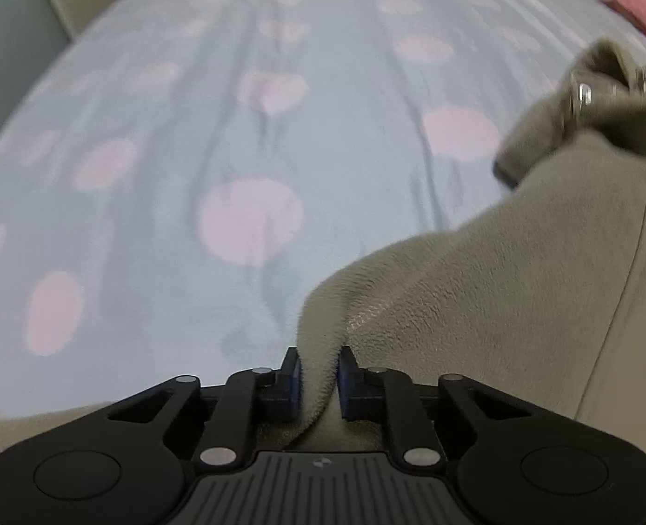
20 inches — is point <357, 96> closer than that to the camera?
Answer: Yes.
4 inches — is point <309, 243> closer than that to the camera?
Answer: No.
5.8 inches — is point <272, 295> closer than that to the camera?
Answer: No.
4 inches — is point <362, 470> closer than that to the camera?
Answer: Yes.
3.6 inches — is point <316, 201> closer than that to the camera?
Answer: No.
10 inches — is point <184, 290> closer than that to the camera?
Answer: Yes.
